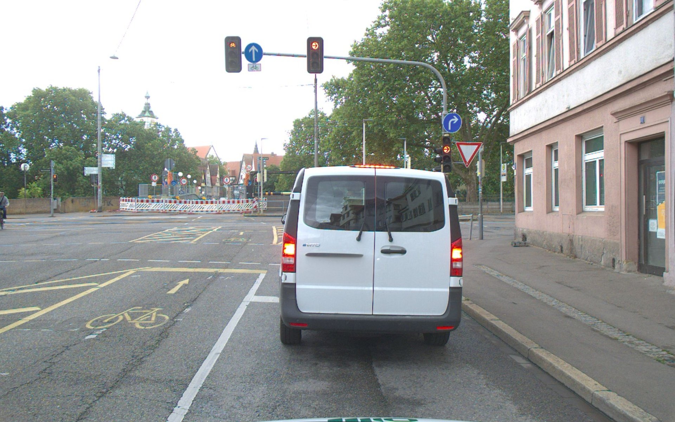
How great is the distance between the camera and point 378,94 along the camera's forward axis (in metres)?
46.1

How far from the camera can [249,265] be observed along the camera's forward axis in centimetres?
1281

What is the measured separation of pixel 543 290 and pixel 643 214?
3.25 metres

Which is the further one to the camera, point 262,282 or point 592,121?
point 592,121

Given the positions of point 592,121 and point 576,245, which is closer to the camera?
point 592,121

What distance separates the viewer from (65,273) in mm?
11146

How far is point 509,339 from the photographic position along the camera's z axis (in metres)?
6.53

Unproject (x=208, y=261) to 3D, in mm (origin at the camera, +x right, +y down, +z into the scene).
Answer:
(-3156, 1208, 13292)

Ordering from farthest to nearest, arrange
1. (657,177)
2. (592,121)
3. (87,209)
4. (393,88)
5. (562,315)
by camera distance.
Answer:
(87,209), (393,88), (592,121), (657,177), (562,315)

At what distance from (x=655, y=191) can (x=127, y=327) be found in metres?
10.2

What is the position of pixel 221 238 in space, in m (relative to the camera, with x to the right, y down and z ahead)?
(-4.27, 1.02, 19.94)

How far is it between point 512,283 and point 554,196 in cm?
681

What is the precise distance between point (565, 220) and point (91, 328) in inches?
475

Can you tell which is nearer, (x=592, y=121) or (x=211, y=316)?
(x=211, y=316)

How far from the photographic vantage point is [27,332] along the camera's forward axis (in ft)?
21.3

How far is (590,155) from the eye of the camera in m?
13.8

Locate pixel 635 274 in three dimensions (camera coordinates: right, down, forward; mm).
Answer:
(5701, 1249, 11058)

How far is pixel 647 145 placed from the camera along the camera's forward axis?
1145 centimetres

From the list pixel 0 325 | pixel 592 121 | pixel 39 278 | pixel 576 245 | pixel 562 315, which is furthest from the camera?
pixel 576 245

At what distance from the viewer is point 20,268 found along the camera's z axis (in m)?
11.9

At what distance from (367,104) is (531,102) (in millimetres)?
25664

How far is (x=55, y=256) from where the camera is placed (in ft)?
47.4

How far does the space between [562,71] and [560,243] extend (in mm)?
4305
